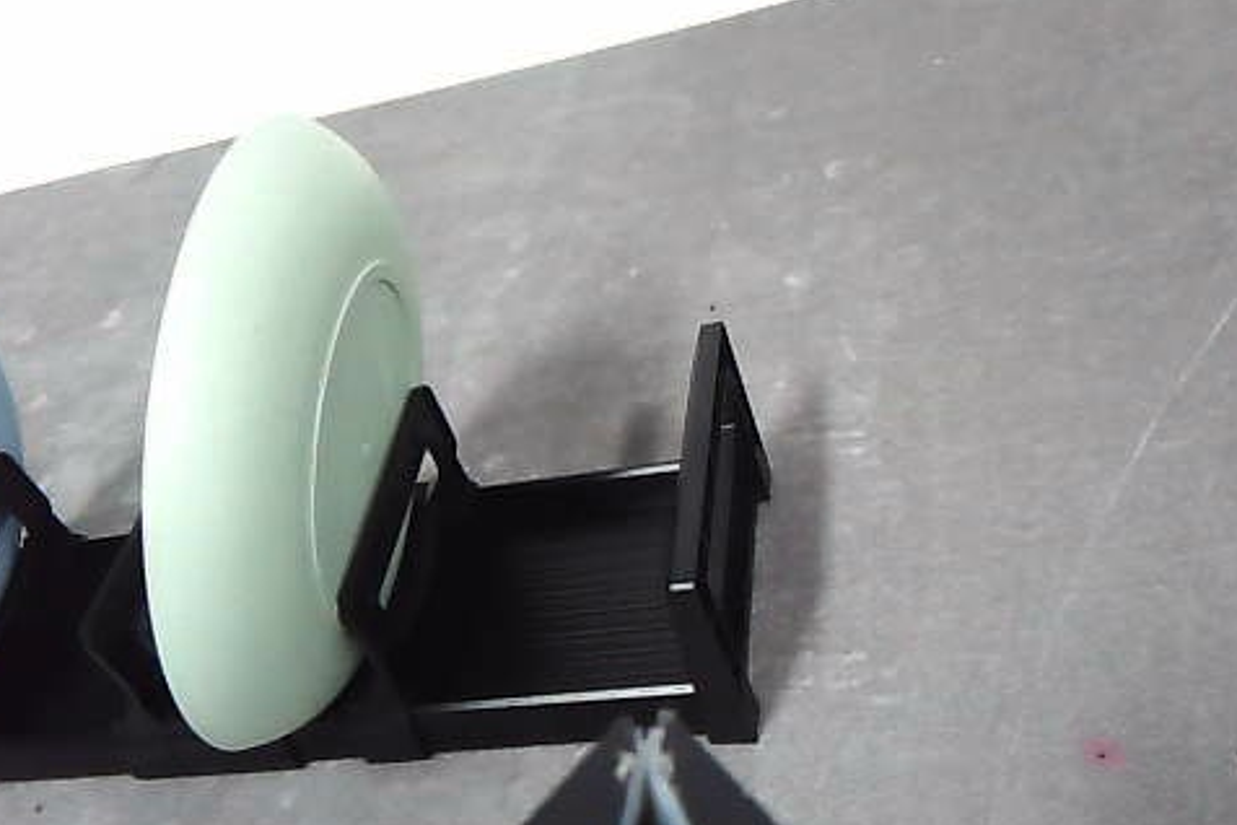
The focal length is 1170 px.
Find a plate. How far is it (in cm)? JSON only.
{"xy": [283, 372], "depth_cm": 29.8}
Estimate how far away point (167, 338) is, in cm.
27.8
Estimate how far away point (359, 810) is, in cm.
39.9
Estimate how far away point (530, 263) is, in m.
0.602
